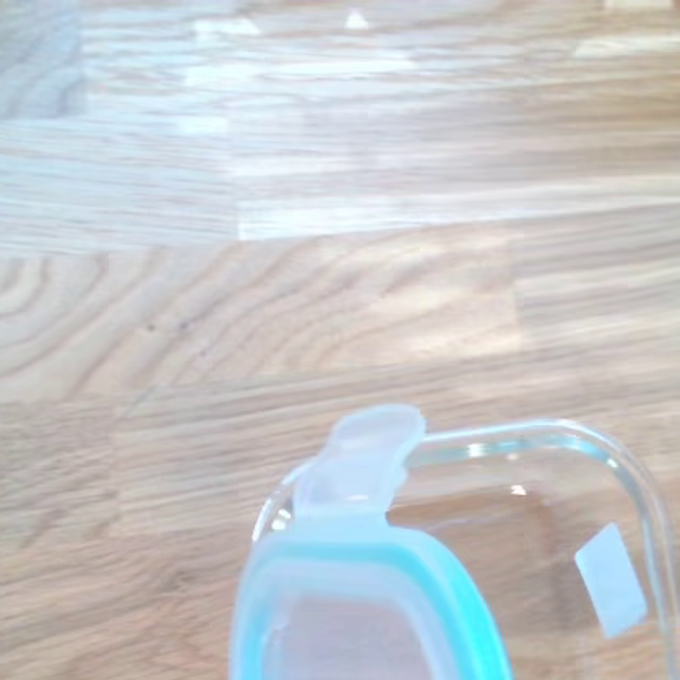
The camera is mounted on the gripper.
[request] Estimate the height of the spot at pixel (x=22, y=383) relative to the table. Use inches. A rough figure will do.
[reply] Approximately 0 in
